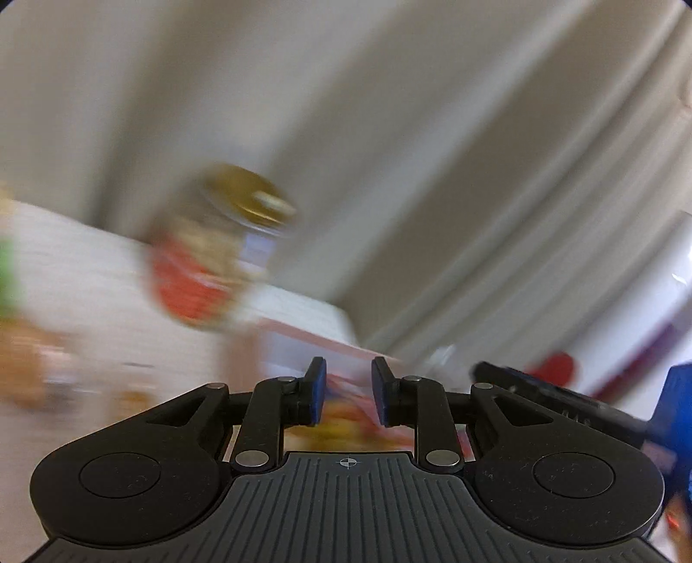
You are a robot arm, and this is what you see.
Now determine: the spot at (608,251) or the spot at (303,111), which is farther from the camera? The spot at (608,251)
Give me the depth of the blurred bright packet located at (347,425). 27.4 centimeters
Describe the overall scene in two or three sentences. A black two-fingered gripper reaches over a pale surface with an open box holding colorful items. A jar with a gold lid and a red label stands behind the box, and a few other small items sit off to the left. Light, draped folds fill the background, and everything beyond the gripper is blurry.
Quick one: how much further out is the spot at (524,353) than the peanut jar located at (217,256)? 47.2 centimeters
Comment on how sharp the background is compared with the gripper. Background blurry, gripper sharp.
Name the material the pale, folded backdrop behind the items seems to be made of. Fabric, like a curtain.
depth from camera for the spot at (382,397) 10.6 centimeters
